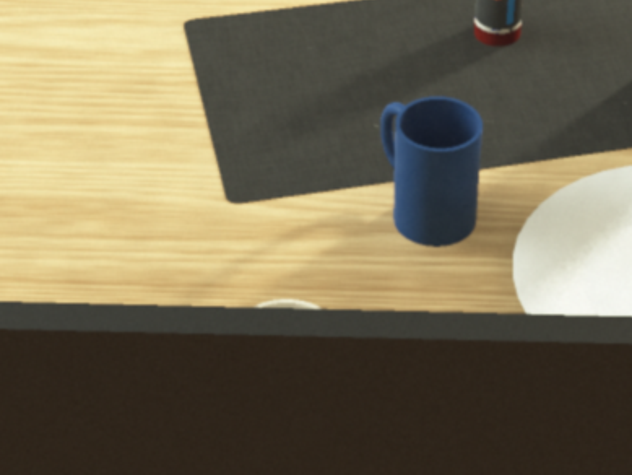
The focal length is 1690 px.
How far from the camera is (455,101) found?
132.3 cm

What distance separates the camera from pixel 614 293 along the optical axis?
4.256ft

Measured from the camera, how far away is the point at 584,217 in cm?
135.3

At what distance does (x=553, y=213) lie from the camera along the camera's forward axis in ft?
4.431

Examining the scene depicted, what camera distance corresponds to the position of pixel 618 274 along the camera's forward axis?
1313 millimetres

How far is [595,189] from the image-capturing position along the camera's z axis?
4.502 feet

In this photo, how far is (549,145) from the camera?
143.6 centimetres

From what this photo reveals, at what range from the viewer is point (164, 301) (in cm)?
130.5
